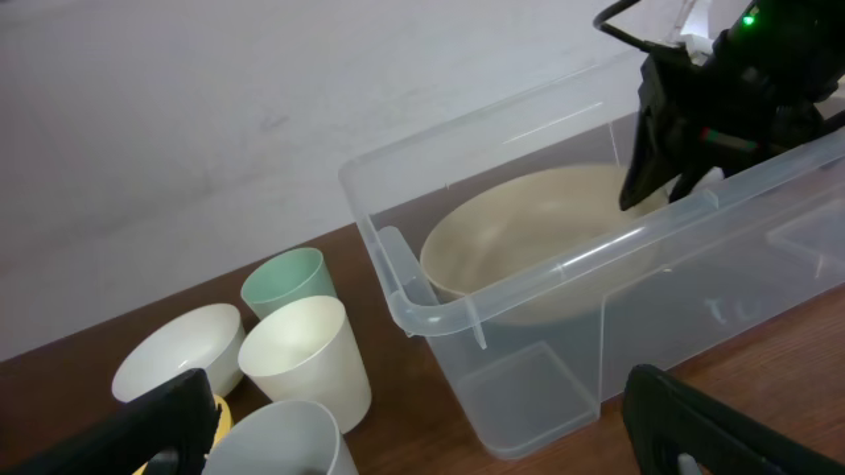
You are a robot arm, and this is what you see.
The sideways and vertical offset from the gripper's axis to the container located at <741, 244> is 176 mm right and 34 mm down.
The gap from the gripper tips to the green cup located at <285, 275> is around 332 mm.
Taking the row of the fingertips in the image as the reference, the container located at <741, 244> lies above it.
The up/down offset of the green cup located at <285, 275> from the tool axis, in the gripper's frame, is 135 mm down.
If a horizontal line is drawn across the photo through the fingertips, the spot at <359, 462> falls below it.
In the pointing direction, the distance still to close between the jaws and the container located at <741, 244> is 140 mm.
